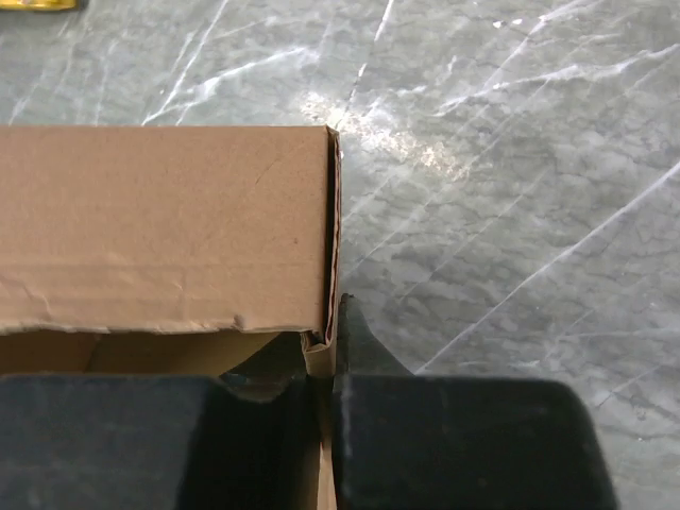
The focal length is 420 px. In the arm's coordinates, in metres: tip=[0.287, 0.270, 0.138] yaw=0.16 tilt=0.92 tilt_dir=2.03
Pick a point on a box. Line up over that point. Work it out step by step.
Box: at (164, 249)
Going straight down, the gripper lands at: (415, 279)
Offset right in the image ≈ -0.007 m
Offset up in the image ≈ 0.020 m
Image right, in the arm's axes = (cos(yaw), sin(yaw)) = (cos(0.16), sin(0.16)) = (0.987, 0.159)
Image up, in the arm's axes = (-sin(yaw), cos(yaw)) = (-0.159, 0.987)
Move = offset right × image right + offset up × image up = -0.007 × (0.987, 0.159) + 0.020 × (-0.159, 0.987) = (-0.010, 0.019) m
New position = tip + move = (0.287, 0.270) + (-0.010, 0.019) = (0.277, 0.289) m
Distance to move = √((-0.010)² + 0.019²) = 0.021 m
Lined up before moving (within 0.02 m)? 0.021 ≥ 0.02, so no
